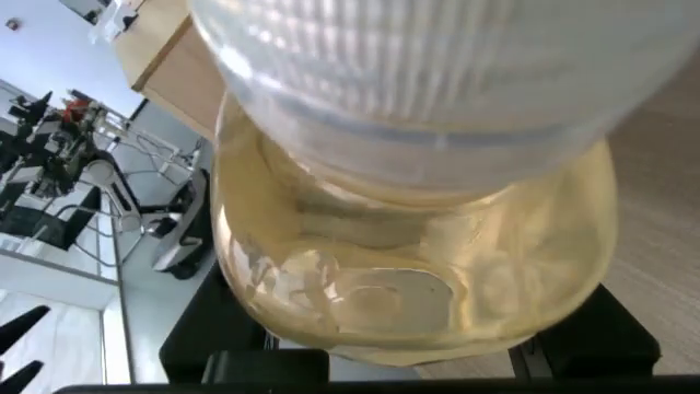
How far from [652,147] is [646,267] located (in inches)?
4.99

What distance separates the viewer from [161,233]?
2.044 m

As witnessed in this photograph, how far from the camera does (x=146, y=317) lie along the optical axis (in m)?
2.053

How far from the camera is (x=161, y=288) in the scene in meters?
2.112

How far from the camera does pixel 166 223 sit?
6.622ft

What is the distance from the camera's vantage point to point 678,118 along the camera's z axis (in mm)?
351

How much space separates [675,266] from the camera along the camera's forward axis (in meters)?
0.296

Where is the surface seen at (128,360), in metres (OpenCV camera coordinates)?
(-1.184, 0.885, 1.911)

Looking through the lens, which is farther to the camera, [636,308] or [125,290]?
[125,290]

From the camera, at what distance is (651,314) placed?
0.950 ft

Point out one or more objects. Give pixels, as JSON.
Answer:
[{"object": "bottle", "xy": [416, 252]}]

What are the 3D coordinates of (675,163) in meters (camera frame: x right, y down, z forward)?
(0.306, -0.030, 0.333)

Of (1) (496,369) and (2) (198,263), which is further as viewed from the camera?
(2) (198,263)

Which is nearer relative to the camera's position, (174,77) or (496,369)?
(496,369)

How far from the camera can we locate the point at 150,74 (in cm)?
77.6

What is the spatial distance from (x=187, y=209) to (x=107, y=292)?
1.037 m

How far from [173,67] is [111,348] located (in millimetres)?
1980

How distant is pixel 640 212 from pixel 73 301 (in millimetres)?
2923
